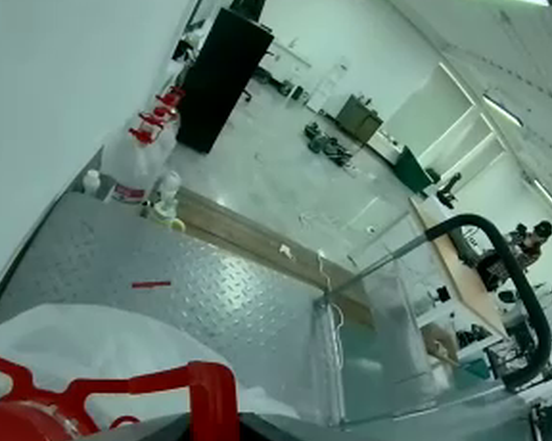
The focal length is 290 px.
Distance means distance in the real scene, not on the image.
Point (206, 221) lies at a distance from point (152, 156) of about 50 cm.
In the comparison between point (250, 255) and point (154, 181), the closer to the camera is point (154, 181).
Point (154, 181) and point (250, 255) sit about 66 cm from each other.
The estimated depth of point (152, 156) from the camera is 127 cm.
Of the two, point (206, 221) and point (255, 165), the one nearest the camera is point (206, 221).
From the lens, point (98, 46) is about 64 cm away.
